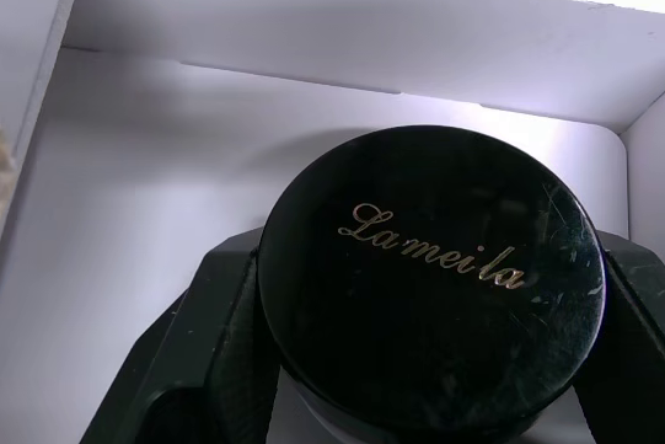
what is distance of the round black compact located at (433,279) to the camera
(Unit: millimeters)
68 mm from the camera.
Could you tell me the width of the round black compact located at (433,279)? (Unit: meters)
Somewhere near 0.048 m.
